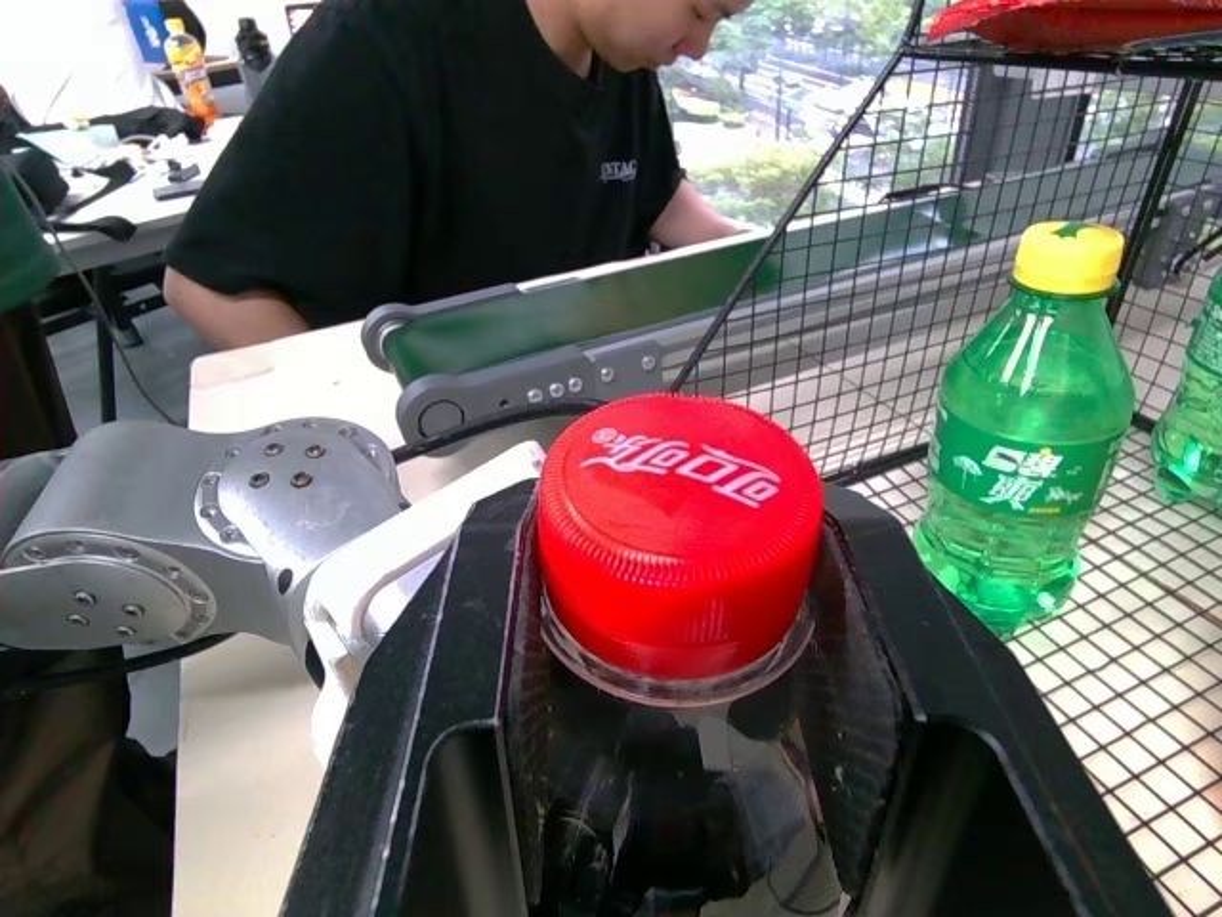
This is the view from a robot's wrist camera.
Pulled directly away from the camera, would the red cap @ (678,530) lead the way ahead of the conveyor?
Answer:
no
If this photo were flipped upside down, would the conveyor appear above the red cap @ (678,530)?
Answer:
no
